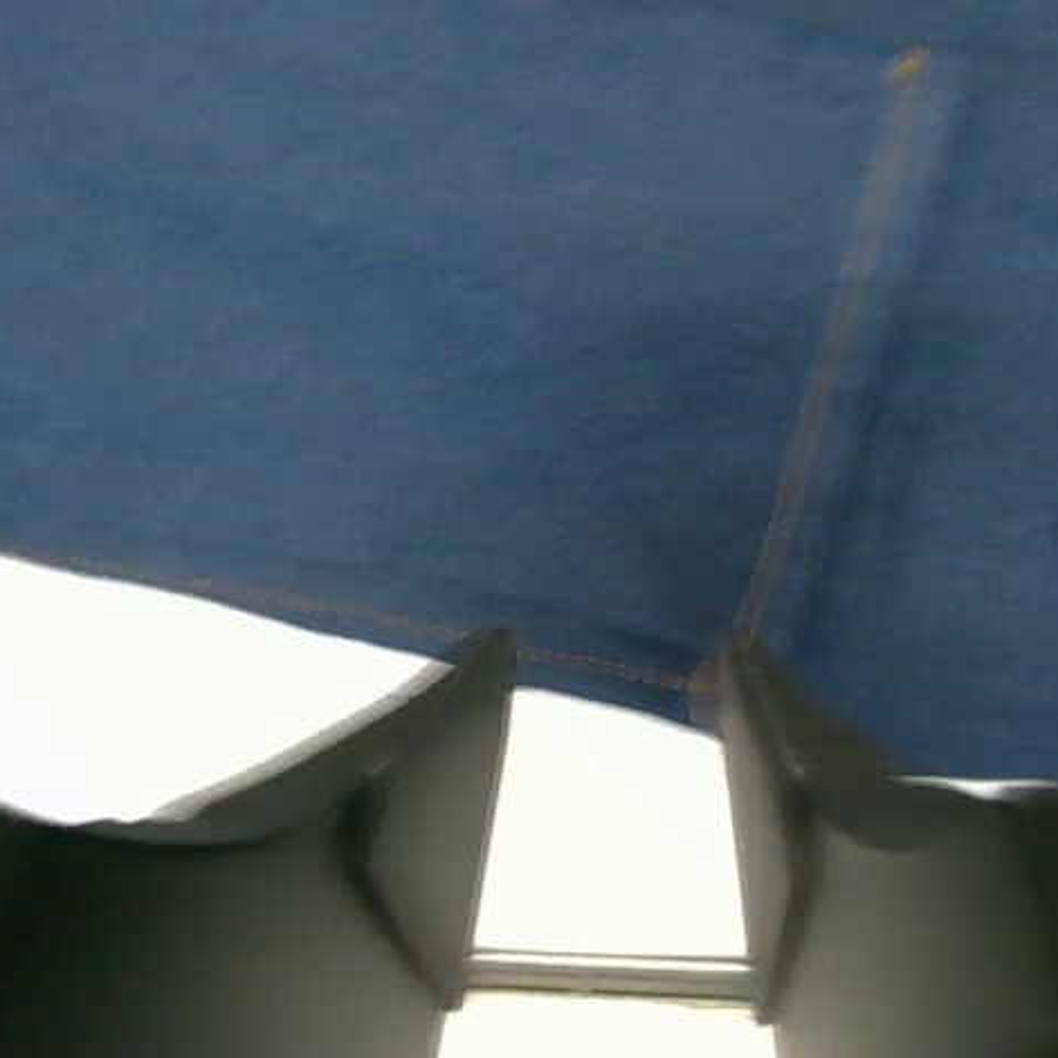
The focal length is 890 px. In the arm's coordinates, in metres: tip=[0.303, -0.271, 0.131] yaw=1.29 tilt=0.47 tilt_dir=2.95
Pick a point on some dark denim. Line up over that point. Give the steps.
Dark denim: pixel (639, 331)
Where the gripper would land: (645, 455)
Gap right in the picture ≈ -0.001 m
Gap up in the picture ≈ 0.033 m
Picture right, in the arm's axes = (cos(yaw), sin(yaw)) = (cos(1.29), sin(1.29)) = (0.277, 0.961)
Picture up, in the arm's axes = (-sin(yaw), cos(yaw)) = (-0.961, 0.277)
Move = gap right × picture right + gap up × picture up = -0.001 × (0.277, 0.961) + 0.033 × (-0.961, 0.277) = (-0.032, 0.008) m
Goal = tip + move = (0.303, -0.271) + (-0.032, 0.008) = (0.271, -0.263) m
Distance to move = √((-0.032)² + 0.008²) = 0.033 m
Lined up before moving (within 0.02 m)? 0.033 ≥ 0.02, so no
